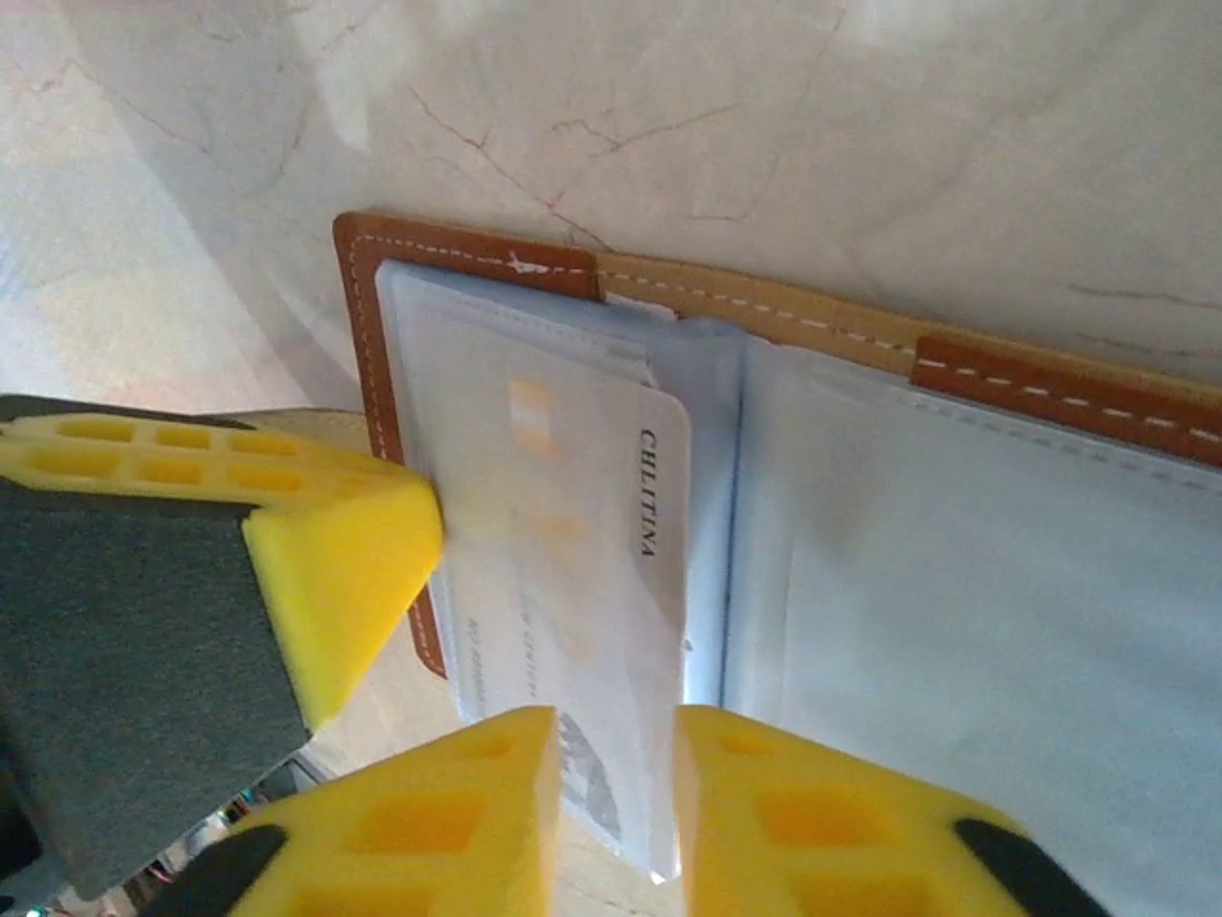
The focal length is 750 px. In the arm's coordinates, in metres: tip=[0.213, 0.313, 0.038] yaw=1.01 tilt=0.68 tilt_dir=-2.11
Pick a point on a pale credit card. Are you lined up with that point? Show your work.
Pale credit card: at (571, 518)
Spot straight below the gripper: (682, 675)
Gap right in the picture ~ -0.021 m
Gap up in the picture ~ 0.018 m
Picture right, in the arm's axes = (cos(yaw), sin(yaw)) = (cos(1.01), sin(1.01)) = (0.532, 0.847)
Picture up, in the arm's axes = (-sin(yaw), cos(yaw)) = (-0.847, 0.532)
Move = gap right * picture right + gap up * picture up = -0.021 * (0.532, 0.847) + 0.018 * (-0.847, 0.532) = (-0.026, -0.008) m
Target = tip + move = (0.213, 0.313) + (-0.026, -0.008) = (0.187, 0.305) m
Distance to move = sqrt((-0.026)**2 + (-0.008)**2) = 0.027 m
Lined up (within 0.02 m)? 0.027 >= 0.02, so no
